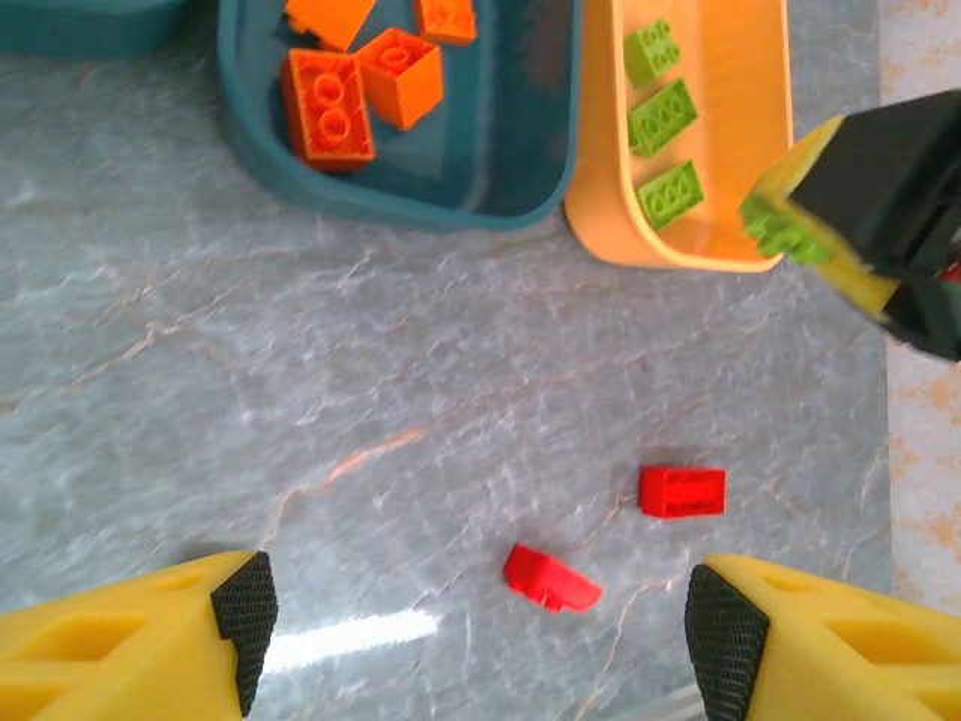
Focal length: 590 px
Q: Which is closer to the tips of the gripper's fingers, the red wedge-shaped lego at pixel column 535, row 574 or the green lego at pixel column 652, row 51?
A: the red wedge-shaped lego
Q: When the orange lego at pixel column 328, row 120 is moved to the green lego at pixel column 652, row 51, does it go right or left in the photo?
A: right
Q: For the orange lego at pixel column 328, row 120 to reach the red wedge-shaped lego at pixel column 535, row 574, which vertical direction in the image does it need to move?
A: down
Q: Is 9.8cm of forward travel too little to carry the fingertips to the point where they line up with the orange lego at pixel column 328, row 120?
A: yes
